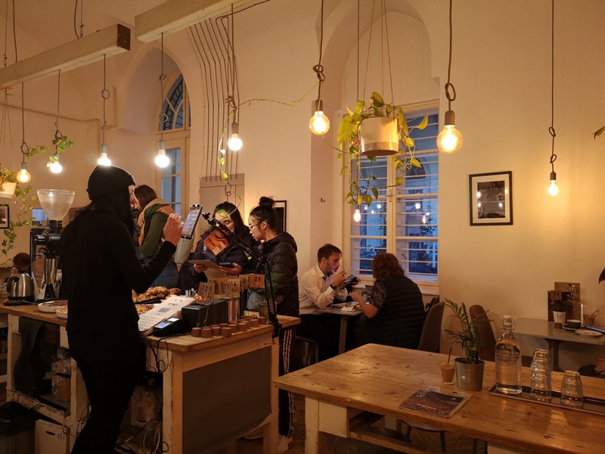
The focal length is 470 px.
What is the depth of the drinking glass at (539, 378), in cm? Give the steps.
Endpoints: (541, 348), (541, 401)
Real span ≈ 19.7 cm
Apparent span = 401 - 348 = 53 px
Depth = focal length · real span / apparent span = 470 · 19.7 / 53 = 174.7 cm
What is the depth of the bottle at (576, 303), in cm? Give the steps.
Endpoints: (575, 283), (575, 319)
Real span ≈ 26.5 cm
Apparent span = 319 - 283 = 36 px
Depth = focal length · real span / apparent span = 470 · 26.5 / 36 = 346.0 cm
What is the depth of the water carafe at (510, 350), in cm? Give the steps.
Endpoints: (508, 315), (508, 394)
Real span ≈ 31.3 cm
Apparent span = 394 - 315 = 79 px
Depth = focal length · real span / apparent span = 470 · 31.3 / 79 = 186.2 cm
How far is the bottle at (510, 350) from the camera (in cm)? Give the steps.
Endpoints: (508, 315), (508, 394)
Real span ≈ 31.3 cm
Apparent span = 394 - 315 = 79 px
Depth = focal length · real span / apparent span = 470 · 31.3 / 79 = 186.2 cm
